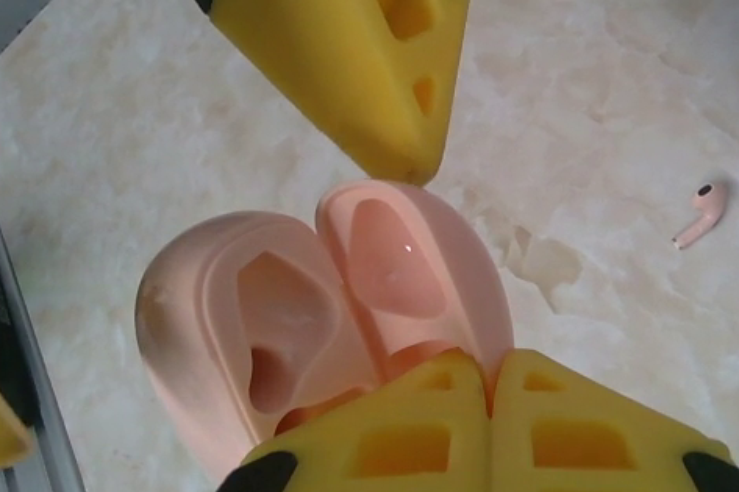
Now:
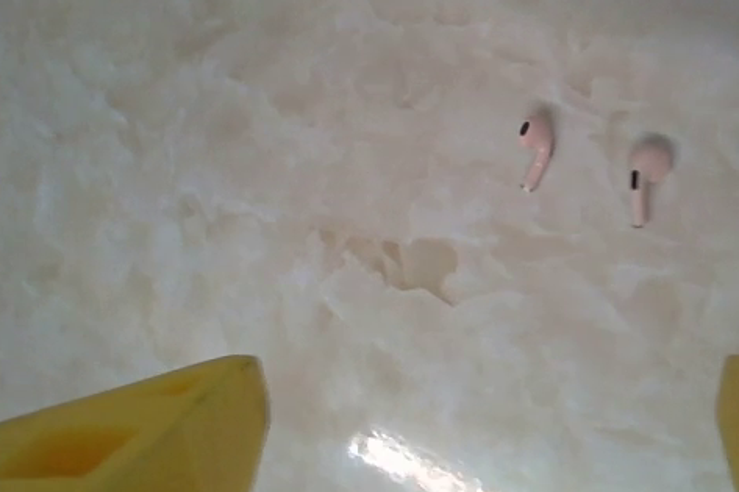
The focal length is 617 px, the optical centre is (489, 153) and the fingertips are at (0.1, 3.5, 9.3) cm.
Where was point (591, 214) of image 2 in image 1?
[726, 297]
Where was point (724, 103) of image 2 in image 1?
out of view
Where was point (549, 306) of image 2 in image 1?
[645, 359]
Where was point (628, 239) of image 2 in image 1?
out of view
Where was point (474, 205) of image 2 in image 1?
[618, 235]
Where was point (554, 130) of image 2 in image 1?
[727, 205]
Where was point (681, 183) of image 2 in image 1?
out of view
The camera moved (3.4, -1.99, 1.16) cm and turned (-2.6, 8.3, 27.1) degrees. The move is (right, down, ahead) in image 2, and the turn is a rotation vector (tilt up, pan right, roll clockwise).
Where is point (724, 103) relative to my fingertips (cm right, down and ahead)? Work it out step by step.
Same point in image 1: out of view, so can't triangulate
Estimated depth: about 24.6 cm
Right of the camera = (x - centre x) * depth / focal length = (724 - 489) * 24.6 / 617 = 9.4 cm
Down from the camera = (y - centre y) * depth / focal length = (103 - 153) * 24.6 / 617 = -2.0 cm
From the fingertips = (right, down, depth) - fingertips = (9.4, -2.0, 24.6) - (0.1, 3.5, 9.3) = (9.3, -5.5, 15.3) cm
Between the fingers? no
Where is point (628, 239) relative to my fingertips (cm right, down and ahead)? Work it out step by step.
Same point in image 1: out of view, so can't triangulate
Estimated depth: about 25.2 cm
Right of the camera = (x - centre x) * depth / focal length = (628 - 489) * 25.2 / 617 = 5.7 cm
Down from the camera = (y - centre y) * depth / focal length = (239 - 153) * 25.2 / 617 = 3.5 cm
From the fingertips = (right, down, depth) - fingertips = (5.7, 3.5, 25.2) - (0.1, 3.5, 9.3) = (5.6, 0.0, 15.9) cm
Between the fingers? no
